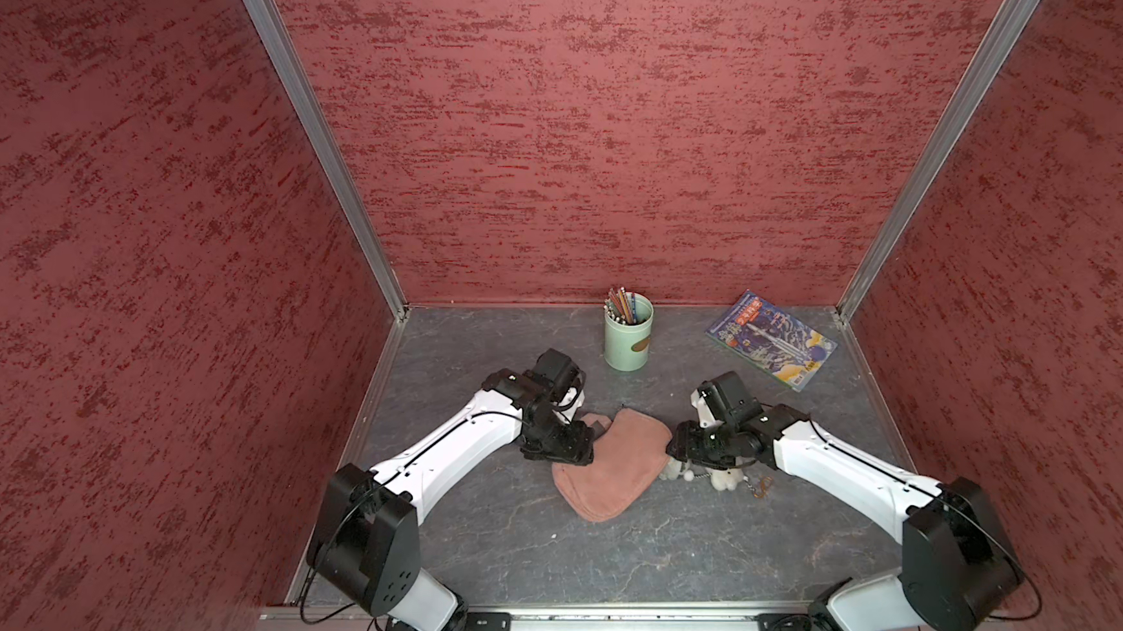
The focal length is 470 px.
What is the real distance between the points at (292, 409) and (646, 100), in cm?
85.7
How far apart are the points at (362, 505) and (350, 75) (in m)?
0.765
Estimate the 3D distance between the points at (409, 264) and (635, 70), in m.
0.697
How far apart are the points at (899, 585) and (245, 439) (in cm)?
92.0
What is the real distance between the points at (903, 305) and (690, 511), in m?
0.669
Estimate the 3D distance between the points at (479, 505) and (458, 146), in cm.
70.8
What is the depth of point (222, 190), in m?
0.689
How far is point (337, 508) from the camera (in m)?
0.445
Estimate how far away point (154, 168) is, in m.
0.584
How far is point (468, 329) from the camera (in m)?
1.185
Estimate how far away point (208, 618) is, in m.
0.668
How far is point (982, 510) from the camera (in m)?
0.452
